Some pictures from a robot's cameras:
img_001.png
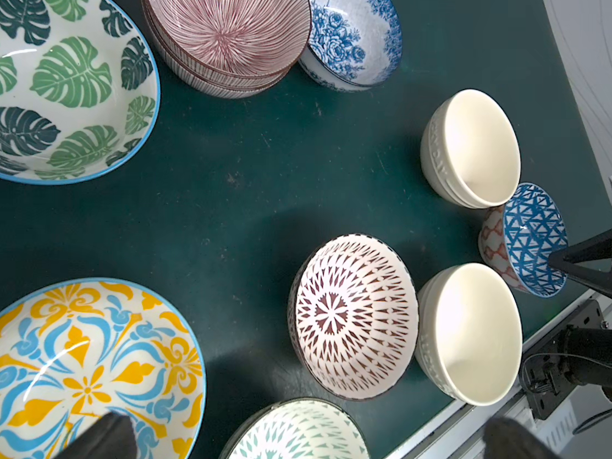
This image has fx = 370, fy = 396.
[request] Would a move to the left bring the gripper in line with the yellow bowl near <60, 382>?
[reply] Yep
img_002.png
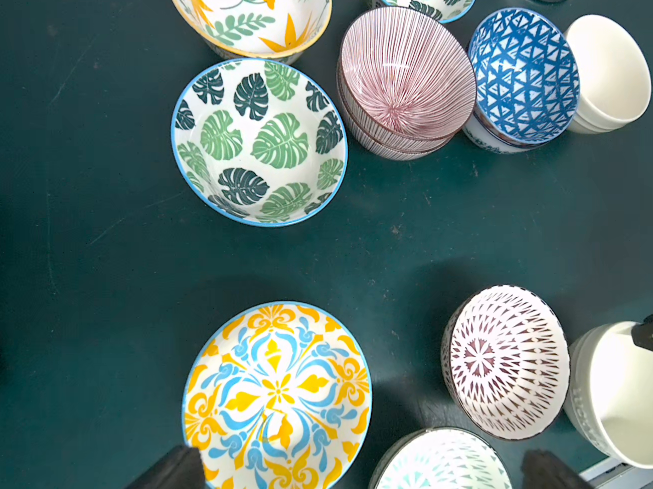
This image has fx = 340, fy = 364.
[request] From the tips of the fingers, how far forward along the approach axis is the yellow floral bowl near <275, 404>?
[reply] About 0.124 metres, forward only.
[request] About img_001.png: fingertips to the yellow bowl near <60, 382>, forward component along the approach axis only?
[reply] Approximately 0.095 metres.
